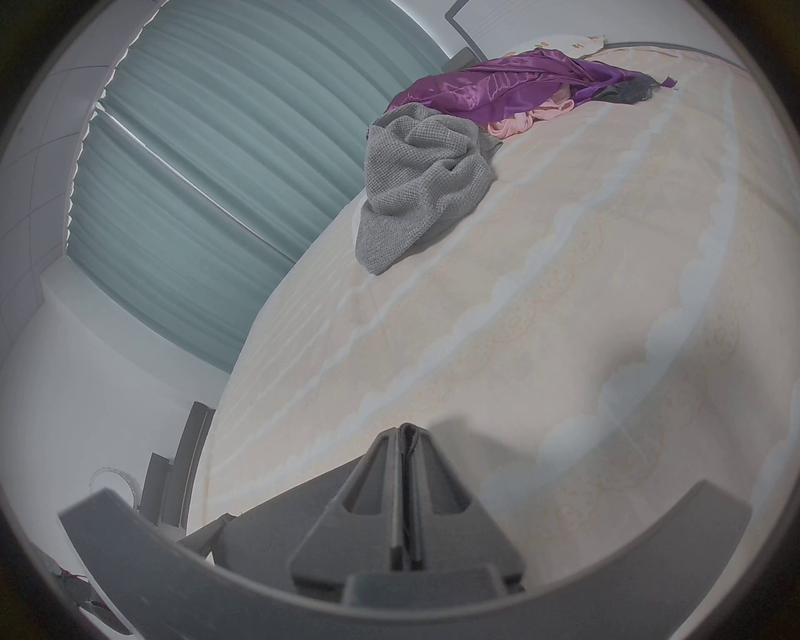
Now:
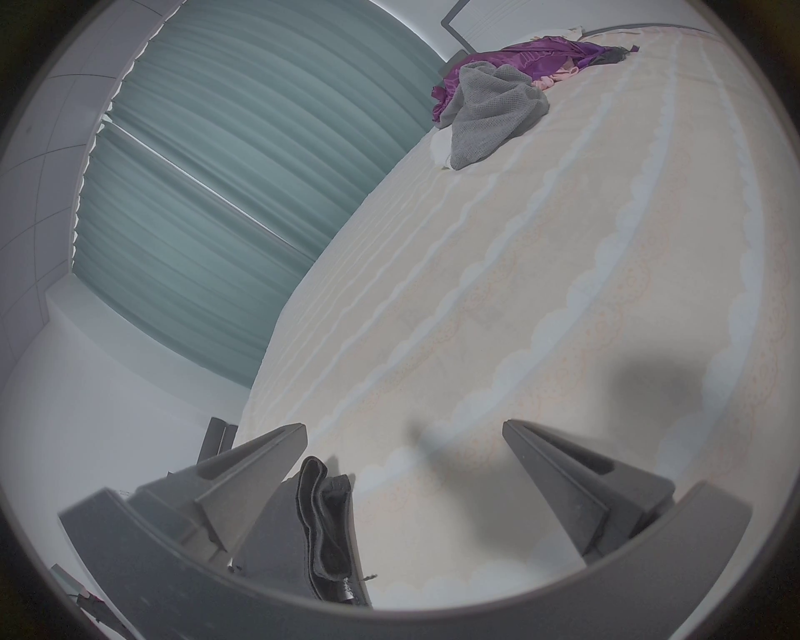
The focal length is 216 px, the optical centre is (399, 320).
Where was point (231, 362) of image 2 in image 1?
[215, 350]
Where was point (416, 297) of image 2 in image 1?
[275, 444]
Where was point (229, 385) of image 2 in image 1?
[213, 371]
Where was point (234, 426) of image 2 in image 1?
[215, 411]
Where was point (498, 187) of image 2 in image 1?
[346, 363]
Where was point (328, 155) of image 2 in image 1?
[311, 156]
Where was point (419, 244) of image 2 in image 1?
[298, 374]
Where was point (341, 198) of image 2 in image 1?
[323, 201]
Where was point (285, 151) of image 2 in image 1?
[268, 150]
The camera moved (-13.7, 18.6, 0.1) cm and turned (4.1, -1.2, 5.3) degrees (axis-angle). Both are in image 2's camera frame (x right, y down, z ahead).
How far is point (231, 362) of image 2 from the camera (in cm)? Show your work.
Match in image 1: (215, 350)
Lens distortion: too large to triangulate
Estimated depth ≈ 177.0 cm
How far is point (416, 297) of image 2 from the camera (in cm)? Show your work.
Match in image 1: (275, 444)
Lens distortion: too large to triangulate
Estimated depth ≈ 19.4 cm
